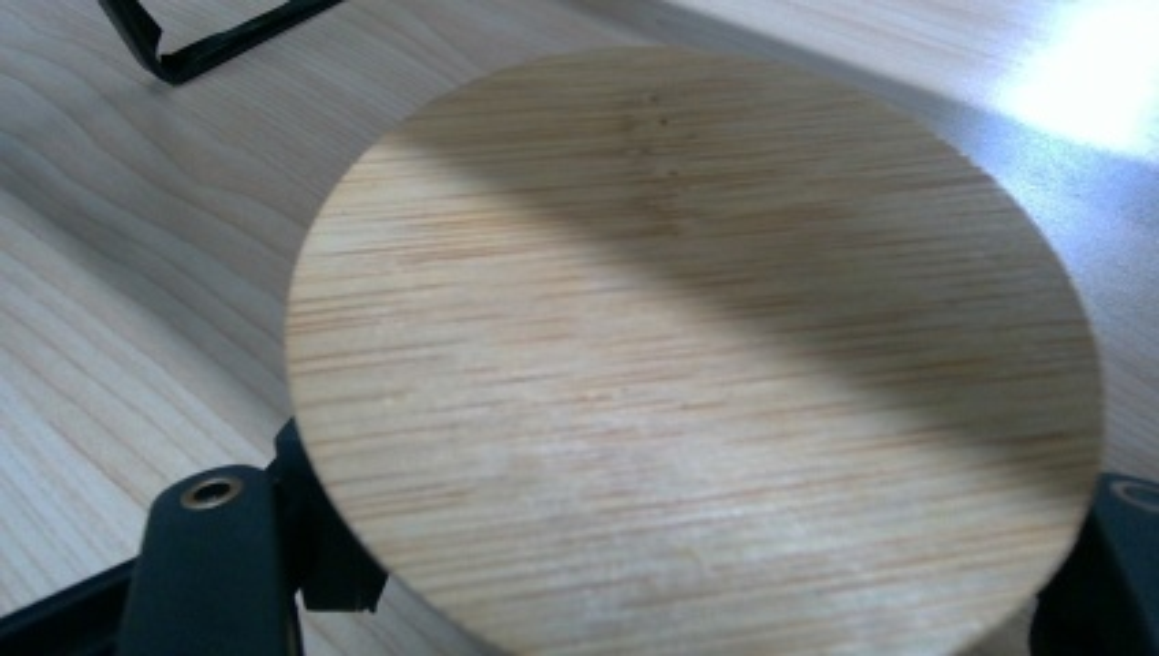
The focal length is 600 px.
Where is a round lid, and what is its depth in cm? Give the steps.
Pixel: (692, 364)
Edge pixels: (288, 351), (1094, 351)
Span in the image = 1094 - 288 = 806 px
Actual span ≈ 7.2 cm
Distance = focal length * actual span / span in the image = 600 * 7.2 / 806 = 5.4 cm
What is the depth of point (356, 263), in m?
0.055
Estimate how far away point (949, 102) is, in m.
0.206
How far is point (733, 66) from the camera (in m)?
0.067
